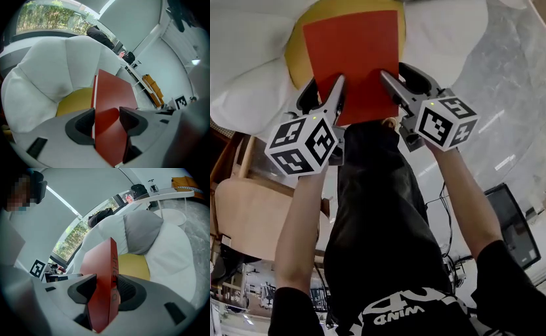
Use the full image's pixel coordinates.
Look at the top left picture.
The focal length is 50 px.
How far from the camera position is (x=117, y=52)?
106.9 centimetres

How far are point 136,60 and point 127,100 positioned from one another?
261.2 centimetres

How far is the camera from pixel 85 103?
258 millimetres

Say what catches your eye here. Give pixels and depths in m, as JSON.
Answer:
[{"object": "red cover", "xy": [113, 108], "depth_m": 0.094}]

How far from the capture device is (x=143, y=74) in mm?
2262

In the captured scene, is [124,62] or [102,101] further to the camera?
[124,62]

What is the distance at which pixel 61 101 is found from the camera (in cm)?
19.6

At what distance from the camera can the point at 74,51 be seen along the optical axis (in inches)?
8.24

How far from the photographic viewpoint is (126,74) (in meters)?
0.45

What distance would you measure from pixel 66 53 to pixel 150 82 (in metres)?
3.04

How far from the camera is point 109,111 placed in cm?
8.9

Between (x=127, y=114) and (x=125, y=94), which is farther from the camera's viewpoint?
(x=125, y=94)

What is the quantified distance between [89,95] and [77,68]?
0.607ft

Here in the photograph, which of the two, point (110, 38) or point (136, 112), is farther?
point (110, 38)

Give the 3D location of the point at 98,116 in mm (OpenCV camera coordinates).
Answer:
(-12, 57, 75)

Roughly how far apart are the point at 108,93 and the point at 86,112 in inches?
2.14

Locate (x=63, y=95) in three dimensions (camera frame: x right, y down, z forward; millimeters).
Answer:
(-227, 61, 209)

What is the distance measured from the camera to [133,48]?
133.1cm
